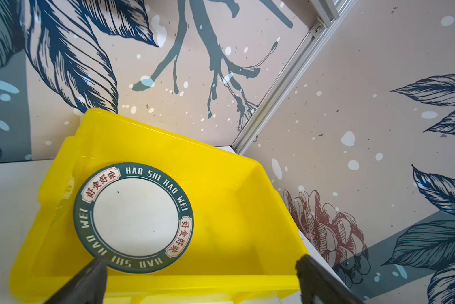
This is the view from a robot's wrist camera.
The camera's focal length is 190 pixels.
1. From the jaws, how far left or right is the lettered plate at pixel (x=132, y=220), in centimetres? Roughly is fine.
Roughly 10 cm left for the lettered plate at pixel (x=132, y=220).
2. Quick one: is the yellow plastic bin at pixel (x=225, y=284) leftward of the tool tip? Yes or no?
No
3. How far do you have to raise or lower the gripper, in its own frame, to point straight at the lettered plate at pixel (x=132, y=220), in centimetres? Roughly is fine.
For the arm to point straight at the lettered plate at pixel (x=132, y=220), its up/down shift in the tool frame is 13 cm down.
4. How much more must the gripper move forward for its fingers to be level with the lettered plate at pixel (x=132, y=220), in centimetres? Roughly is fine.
Close to 16 cm.
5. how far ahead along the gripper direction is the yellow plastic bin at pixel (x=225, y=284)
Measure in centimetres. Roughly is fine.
That'd be 7 cm.
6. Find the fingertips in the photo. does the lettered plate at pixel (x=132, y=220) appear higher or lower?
The lettered plate at pixel (x=132, y=220) is higher in the photo.
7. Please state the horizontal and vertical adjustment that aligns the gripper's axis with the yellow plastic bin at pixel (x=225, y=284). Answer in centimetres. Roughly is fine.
Aligning the claw with the yellow plastic bin at pixel (x=225, y=284) in the gripper frame takes 3 cm right and 13 cm down.
